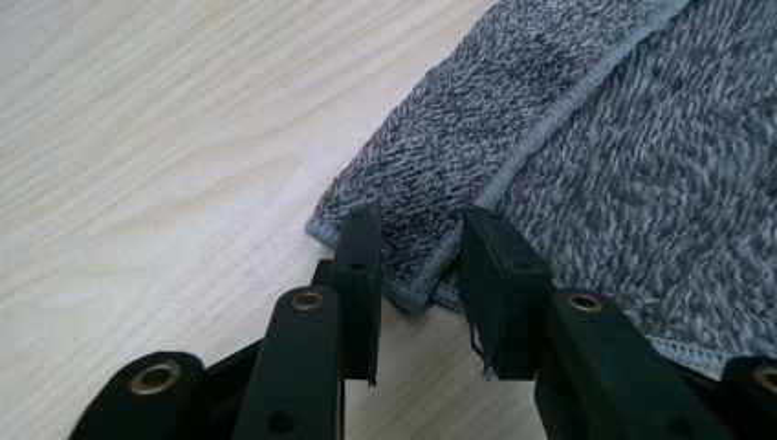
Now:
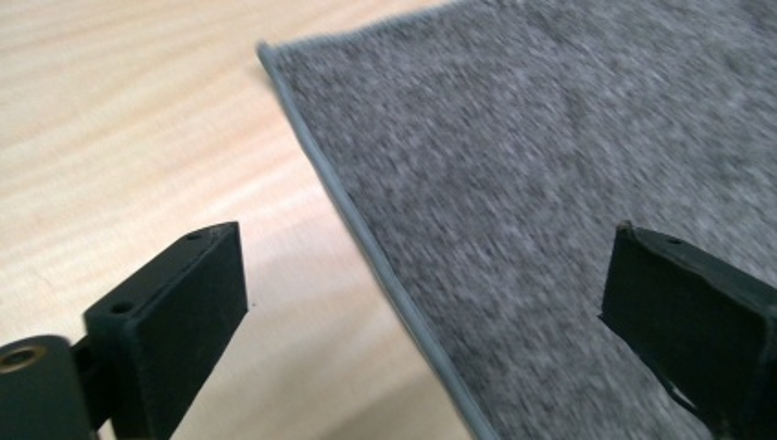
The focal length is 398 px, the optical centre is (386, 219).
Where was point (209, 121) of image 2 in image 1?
[140, 47]
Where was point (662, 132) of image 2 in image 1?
out of view
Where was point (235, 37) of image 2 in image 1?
out of view
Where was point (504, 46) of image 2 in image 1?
out of view
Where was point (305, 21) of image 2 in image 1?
out of view
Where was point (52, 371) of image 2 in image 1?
on the gripper
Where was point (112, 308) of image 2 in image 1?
on the gripper
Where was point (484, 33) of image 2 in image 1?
out of view
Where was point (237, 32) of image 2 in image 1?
out of view
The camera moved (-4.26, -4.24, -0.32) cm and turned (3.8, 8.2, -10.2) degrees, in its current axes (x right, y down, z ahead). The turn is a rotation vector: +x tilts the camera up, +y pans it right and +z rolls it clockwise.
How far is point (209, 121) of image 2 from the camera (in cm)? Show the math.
In image 1: (140, 47)
Lens distortion: small
With the camera's turn undone = (140, 47) rotated by (-3.8, -8.2, 10.2) degrees = (99, 14)
Shift in x = 99 − 209 = -110 px
Pixels from centre = 99 − 386 = -287 px
Depth = (focal length × move right − pixels from centre × move ahead) / shift = (398 × (-4.26) − (-287) × (-0.32)) / (-110) = (-1695.48 − 91.84) / (-110) = -1787.32 / (-110) = 16.2 cm
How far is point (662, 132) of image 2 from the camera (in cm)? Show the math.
In image 1: out of view, so can't triangulate
Depth ≈ 18.2 cm
